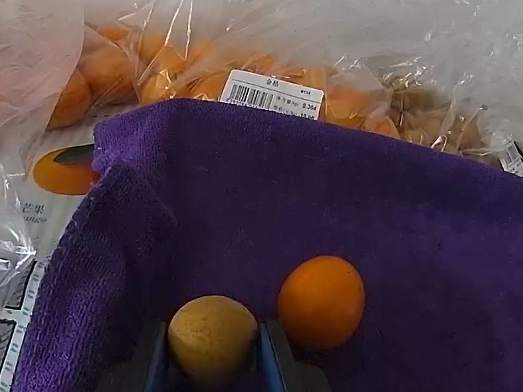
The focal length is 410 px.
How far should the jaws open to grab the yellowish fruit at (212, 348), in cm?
2.6 cm
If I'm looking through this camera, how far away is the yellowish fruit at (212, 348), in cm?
10.8 cm
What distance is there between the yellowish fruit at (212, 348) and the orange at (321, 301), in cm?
4.5 cm
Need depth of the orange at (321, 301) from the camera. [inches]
5.2 in
